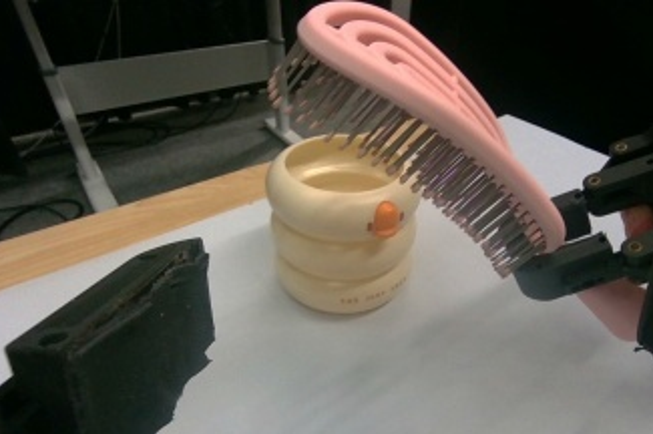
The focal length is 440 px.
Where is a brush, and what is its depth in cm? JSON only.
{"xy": [364, 83], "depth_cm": 10.7}
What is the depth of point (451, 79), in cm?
15.9
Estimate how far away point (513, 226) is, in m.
0.144
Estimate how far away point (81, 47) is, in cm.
151.5
